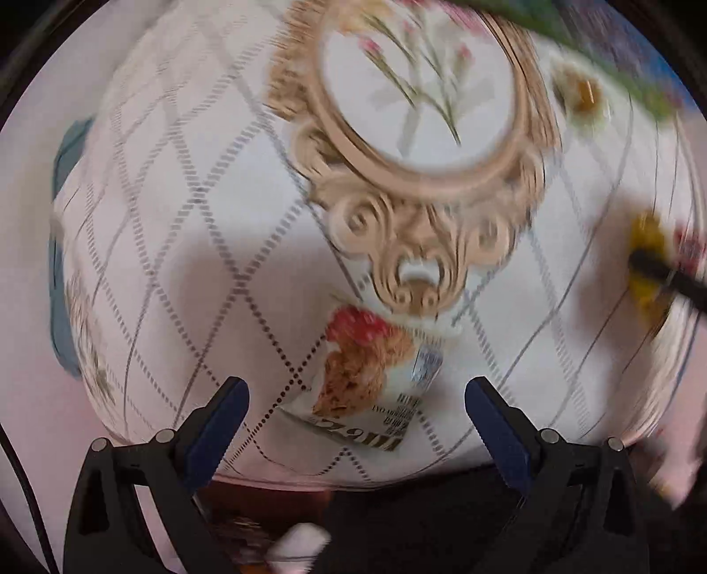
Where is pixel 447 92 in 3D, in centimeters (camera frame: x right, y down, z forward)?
(5.2, -11.5, 11.3)

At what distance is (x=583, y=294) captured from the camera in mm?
125

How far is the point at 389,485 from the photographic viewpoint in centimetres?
14.7

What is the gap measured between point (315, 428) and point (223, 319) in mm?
76

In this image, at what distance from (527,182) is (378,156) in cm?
8.3

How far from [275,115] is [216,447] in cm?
15.7

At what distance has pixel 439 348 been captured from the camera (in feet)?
0.430

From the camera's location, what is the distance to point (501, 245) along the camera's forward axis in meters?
0.123

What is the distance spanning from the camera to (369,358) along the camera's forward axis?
0.433 feet

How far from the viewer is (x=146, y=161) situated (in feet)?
0.399

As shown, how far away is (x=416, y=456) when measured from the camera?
138mm

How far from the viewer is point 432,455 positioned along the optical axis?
0.137 meters

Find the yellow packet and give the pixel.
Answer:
[648,234]

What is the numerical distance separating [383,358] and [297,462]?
0.280 ft

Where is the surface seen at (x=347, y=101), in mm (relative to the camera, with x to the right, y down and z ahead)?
(-3, -106, 119)
